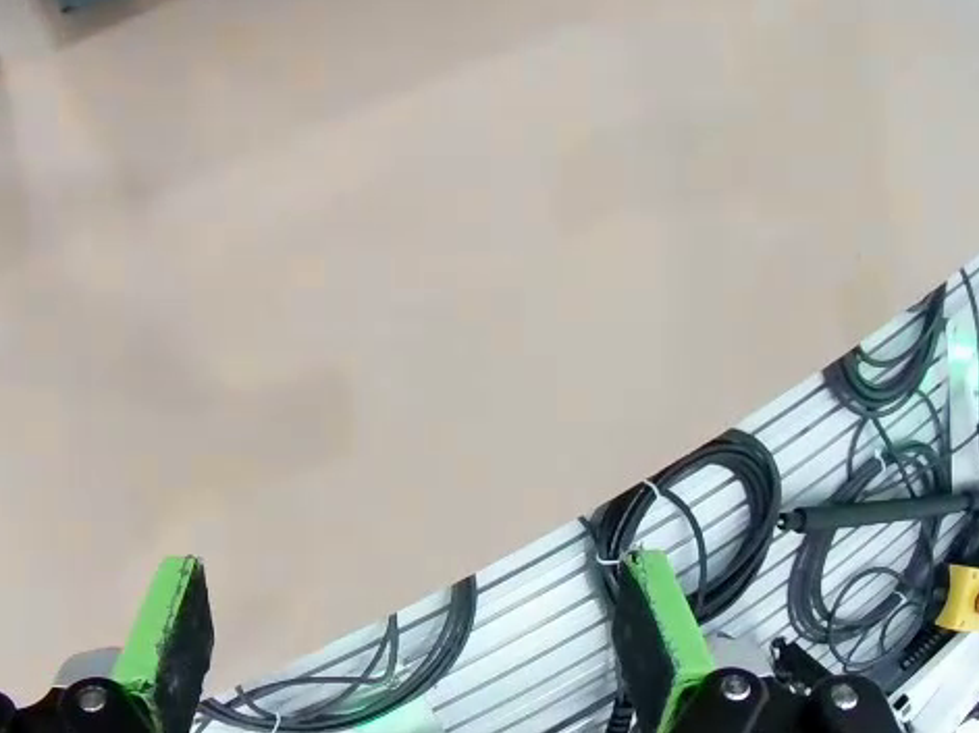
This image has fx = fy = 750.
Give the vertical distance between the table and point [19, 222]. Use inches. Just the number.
0.0
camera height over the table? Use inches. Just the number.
11.9
